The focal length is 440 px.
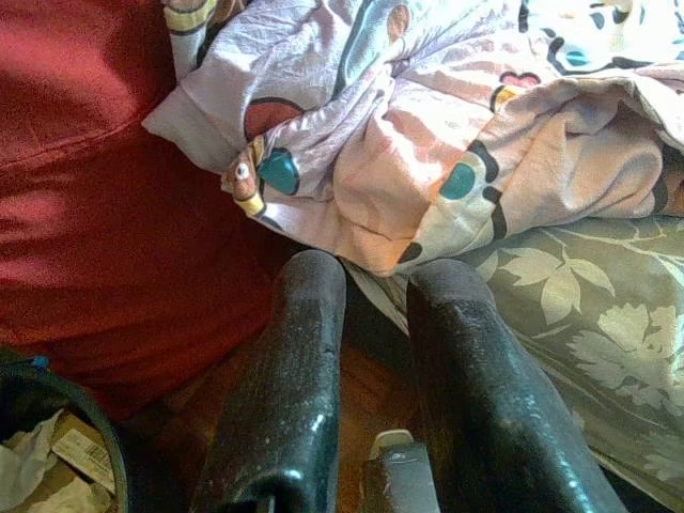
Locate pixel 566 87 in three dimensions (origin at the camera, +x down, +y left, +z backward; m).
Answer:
(-0.121, -0.160, -0.303)

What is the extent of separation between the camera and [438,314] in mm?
76

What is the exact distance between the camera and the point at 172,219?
0.454 m

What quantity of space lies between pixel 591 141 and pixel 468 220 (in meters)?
0.109

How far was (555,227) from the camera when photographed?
340mm

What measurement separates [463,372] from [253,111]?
0.332 meters

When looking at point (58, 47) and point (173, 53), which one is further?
point (173, 53)

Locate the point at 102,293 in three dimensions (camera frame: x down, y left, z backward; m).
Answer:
(0.037, 0.247, -0.442)

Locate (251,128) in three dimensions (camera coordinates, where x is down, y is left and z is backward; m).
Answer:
(-0.108, 0.076, -0.361)

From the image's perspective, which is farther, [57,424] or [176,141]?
[57,424]

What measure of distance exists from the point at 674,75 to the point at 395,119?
0.220 m

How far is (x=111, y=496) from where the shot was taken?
455mm

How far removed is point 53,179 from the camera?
32.8cm

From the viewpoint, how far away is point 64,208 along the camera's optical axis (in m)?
0.353

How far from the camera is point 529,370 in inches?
2.43

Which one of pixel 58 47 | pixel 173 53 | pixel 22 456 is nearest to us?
pixel 58 47

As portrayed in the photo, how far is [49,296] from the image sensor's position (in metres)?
0.402

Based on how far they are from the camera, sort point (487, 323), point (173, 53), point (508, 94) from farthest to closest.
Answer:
point (508, 94)
point (173, 53)
point (487, 323)

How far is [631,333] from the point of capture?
13.02 inches

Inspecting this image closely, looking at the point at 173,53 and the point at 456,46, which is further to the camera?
the point at 456,46

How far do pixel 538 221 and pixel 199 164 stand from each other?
0.287 m

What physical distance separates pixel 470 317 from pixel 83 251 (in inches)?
16.27

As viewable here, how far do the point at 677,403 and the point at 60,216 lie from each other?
515 mm
